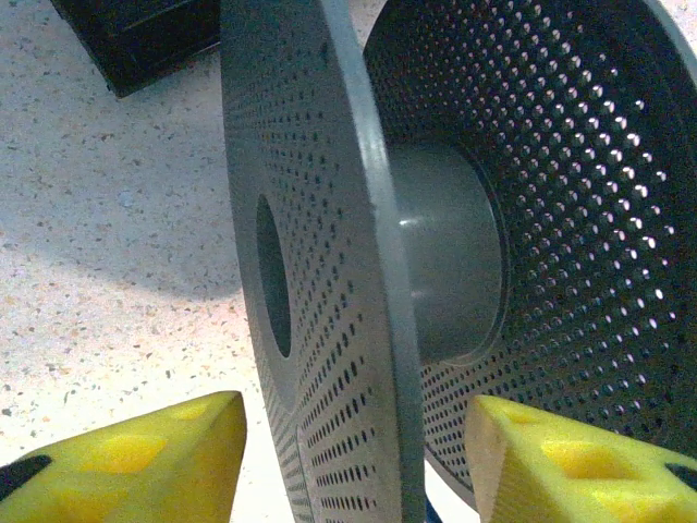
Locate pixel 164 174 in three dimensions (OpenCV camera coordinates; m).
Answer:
(-0.097, -0.046, 0.223)

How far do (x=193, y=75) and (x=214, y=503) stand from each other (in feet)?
0.714

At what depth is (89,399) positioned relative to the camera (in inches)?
8.41

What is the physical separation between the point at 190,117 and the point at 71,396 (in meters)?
0.156

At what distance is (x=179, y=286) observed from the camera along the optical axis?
22.6 cm

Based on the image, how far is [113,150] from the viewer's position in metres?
0.215

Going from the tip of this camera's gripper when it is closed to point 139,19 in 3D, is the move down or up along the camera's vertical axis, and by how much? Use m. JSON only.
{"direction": "up", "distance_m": 0.136}

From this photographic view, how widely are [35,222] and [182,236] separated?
0.068 m

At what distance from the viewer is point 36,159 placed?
0.205m

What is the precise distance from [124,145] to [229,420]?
186mm

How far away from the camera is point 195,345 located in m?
0.230

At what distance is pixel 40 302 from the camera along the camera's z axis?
0.206 m

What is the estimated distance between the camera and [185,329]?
22.8 centimetres

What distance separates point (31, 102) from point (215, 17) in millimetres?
99

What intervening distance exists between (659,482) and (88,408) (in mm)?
238

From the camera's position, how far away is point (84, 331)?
0.212 meters

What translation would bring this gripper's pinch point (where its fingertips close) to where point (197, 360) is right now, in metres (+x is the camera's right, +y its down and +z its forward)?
(-0.083, 0.020, 0.137)

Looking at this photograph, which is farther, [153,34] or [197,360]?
[197,360]

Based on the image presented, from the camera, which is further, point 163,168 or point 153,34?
point 163,168

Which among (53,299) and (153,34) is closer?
(153,34)

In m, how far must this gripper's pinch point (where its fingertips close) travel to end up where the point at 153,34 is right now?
0.182

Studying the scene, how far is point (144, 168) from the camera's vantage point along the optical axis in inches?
8.66

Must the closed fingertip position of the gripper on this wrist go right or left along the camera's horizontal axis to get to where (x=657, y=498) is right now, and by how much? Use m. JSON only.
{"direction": "right", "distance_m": 0.040}

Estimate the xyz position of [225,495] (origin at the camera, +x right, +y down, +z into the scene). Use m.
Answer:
(-0.023, 0.044, 0.079)

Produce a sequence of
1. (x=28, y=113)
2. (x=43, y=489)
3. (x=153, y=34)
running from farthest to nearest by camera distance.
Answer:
1. (x=28, y=113)
2. (x=153, y=34)
3. (x=43, y=489)

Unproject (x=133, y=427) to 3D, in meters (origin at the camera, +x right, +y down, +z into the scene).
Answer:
(-0.038, 0.030, 0.075)

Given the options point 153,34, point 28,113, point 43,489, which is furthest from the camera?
point 28,113
